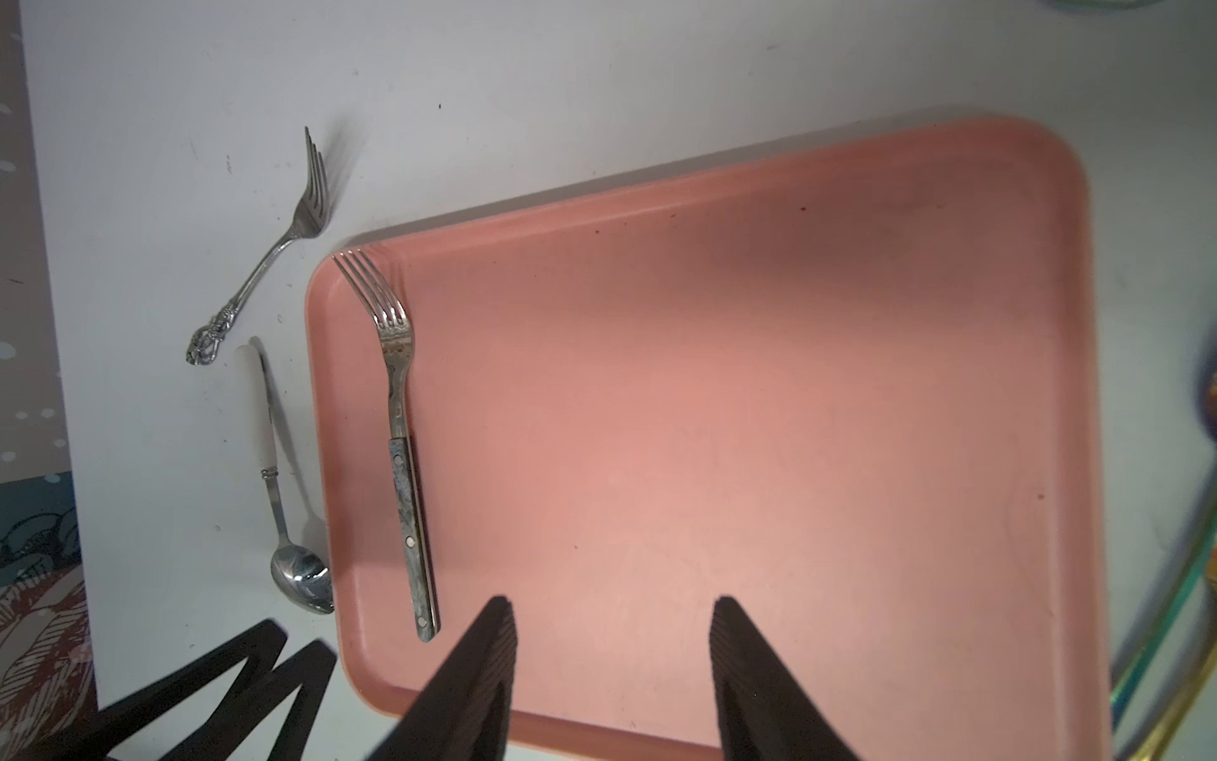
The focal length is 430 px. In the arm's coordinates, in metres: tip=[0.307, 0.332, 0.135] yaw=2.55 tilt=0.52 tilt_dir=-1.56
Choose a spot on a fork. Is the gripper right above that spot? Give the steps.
Fork: pixel (310, 217)
Going straight down, the gripper lands at: (689, 478)
Gap right in the picture ≈ -0.245 m
Gap up in the picture ≈ 0.138 m
Picture right, in the arm's axes = (cos(yaw), sin(yaw)) = (cos(2.55), sin(2.55)) = (-0.830, 0.558)
Picture up, in the arm's axes = (-sin(yaw), cos(yaw)) = (-0.558, -0.830)
Move = gap right × picture right + gap up × picture up = -0.245 × (-0.830, 0.558) + 0.138 × (-0.558, -0.830) = (0.126, -0.251) m
New position = tip + move = (0.307, 0.332) + (0.126, -0.251) = (0.433, 0.081) m
Length of the move = √(0.126² + (-0.251)²) = 0.281 m
Lined up (within 0.02 m)? 0.281 ≥ 0.02, so no
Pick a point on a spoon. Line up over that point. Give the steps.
Spoon: pixel (298, 569)
Going straight down, the gripper lands at: (689, 478)
Gap right in the picture ≈ -0.268 m
Gap up in the picture ≈ -0.084 m
Picture right, in the arm's axes = (cos(yaw), sin(yaw)) = (cos(2.55), sin(2.55)) = (-0.830, 0.558)
Picture up, in the arm's axes = (-sin(yaw), cos(yaw)) = (-0.558, -0.830)
Move = gap right × picture right + gap up × picture up = -0.268 × (-0.830, 0.558) + (-0.084) × (-0.558, -0.830) = (0.269, -0.080) m
New position = tip + move = (0.307, 0.332) + (0.269, -0.080) = (0.576, 0.252) m
Length of the move = √(0.269² + (-0.080)²) = 0.281 m
Already lined up (within 0.02 m)? 0.281 ≥ 0.02, so no
